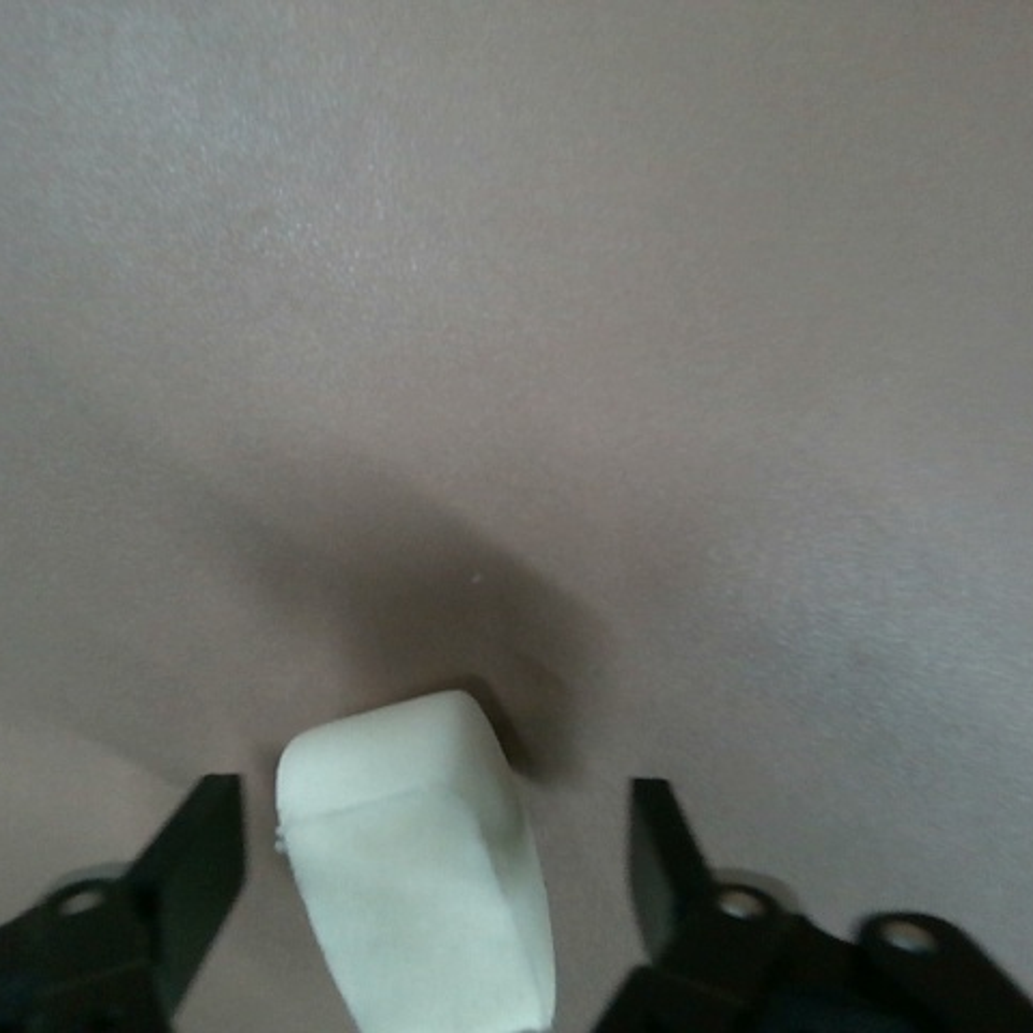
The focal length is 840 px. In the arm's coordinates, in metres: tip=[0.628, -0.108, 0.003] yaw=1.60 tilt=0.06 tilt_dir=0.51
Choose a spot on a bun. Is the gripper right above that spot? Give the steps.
Bun: pixel (422, 872)
Where the gripper would land: (434, 841)
Error right in the image ≈ -0.001 m
Error up in the image ≈ 0.008 m, after correcting for the viewing angle (in raw pixels, the point is below the landing spot)
Image right, in the arm's axes = (cos(yaw), sin(yaw)) = (cos(1.60), sin(1.60)) = (-0.029, 1.000)
Image up, in the arm's axes = (-sin(yaw), cos(yaw)) = (-1.000, -0.029)
Move = error right × image right + error up × image up = -0.001 × (-0.029, 1.000) + 0.008 × (-1.000, -0.029) = (-0.008, -0.001) m
New position = tip + move = (0.628, -0.108) + (-0.008, -0.001) = (0.620, -0.109) m
Distance to move = √((-0.008)² + (-0.001)²) = 0.008 m
Lined up (within 0.02 m)? 0.008 < 0.02, so yes
